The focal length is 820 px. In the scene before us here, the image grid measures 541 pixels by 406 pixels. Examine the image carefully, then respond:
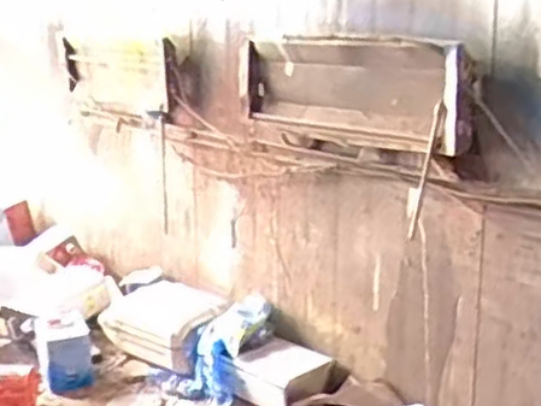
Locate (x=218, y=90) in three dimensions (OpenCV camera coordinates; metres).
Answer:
(-0.130, -0.280, 2.049)

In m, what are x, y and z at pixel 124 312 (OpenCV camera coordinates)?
(-0.405, 0.305, 2.273)

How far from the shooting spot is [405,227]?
167.1 centimetres

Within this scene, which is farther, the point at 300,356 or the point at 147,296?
the point at 147,296

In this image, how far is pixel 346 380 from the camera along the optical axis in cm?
188.5

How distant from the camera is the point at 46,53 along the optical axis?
2740 mm

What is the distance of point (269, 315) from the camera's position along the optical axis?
196.4cm

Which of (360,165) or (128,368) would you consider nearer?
(360,165)

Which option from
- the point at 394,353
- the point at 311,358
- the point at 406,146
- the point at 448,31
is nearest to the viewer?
the point at 448,31

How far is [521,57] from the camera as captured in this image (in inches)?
54.95

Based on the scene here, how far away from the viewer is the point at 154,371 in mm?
2025

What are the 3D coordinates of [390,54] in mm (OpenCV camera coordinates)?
(223, -275, 1532)

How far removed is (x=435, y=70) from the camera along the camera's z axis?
1465mm

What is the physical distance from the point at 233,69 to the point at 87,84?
633 mm

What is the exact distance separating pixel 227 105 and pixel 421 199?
24.70 inches

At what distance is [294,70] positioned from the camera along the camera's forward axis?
5.665 ft

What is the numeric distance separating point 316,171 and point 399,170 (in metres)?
0.221

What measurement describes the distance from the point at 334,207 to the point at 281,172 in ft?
0.534

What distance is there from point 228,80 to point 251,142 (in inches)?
7.23

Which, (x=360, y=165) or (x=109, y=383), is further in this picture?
(x=109, y=383)

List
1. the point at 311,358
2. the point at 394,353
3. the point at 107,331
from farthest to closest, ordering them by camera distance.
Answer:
the point at 107,331 → the point at 311,358 → the point at 394,353

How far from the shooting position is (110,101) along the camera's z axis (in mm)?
2336

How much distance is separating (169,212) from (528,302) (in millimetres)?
1099
